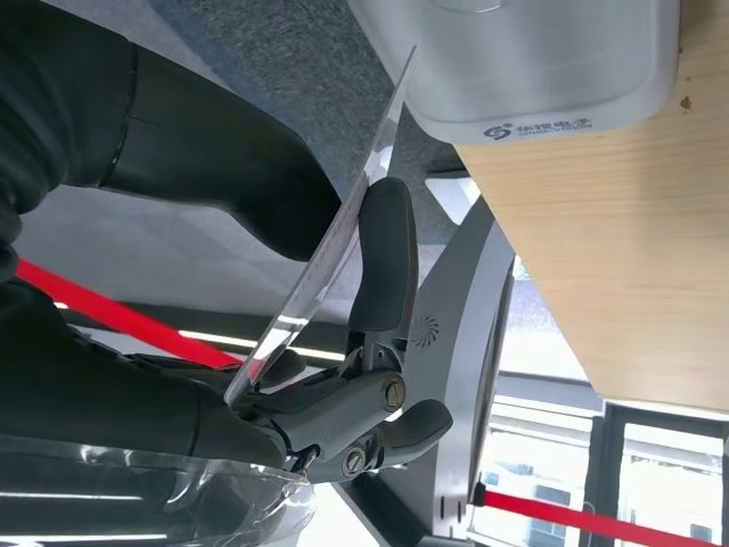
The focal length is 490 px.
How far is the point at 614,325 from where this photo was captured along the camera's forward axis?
0.381 meters

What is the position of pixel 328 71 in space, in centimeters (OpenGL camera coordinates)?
(-9.4, 52.7, -128.0)

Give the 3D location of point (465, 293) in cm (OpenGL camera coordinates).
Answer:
(26.9, -5.4, -131.8)

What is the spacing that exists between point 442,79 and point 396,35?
0.070 ft

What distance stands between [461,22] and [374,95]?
1244 millimetres

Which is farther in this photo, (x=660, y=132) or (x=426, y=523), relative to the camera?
(x=426, y=523)

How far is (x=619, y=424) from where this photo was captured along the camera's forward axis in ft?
9.966

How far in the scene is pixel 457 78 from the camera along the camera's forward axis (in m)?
0.160

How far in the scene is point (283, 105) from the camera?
1462mm

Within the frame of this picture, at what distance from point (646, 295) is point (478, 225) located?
1.097 metres

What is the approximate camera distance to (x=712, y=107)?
0.604ft

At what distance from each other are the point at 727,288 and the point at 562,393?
122.29 inches

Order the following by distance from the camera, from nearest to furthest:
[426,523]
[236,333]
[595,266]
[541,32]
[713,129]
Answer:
[541,32] → [713,129] → [595,266] → [426,523] → [236,333]

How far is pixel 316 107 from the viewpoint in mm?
1436

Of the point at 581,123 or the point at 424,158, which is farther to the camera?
the point at 424,158

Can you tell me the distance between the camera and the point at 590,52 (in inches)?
5.49

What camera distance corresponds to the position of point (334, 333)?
3.291 meters

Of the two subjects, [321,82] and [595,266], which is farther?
[321,82]

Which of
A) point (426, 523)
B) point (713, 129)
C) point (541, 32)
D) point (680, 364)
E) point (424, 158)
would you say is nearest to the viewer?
point (541, 32)

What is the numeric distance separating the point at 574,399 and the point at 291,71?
2678 millimetres

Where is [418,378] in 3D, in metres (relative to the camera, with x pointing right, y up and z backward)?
(0.139, -0.272, -1.263)

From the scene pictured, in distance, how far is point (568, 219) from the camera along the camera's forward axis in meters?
0.272

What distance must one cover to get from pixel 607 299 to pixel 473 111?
0.755ft
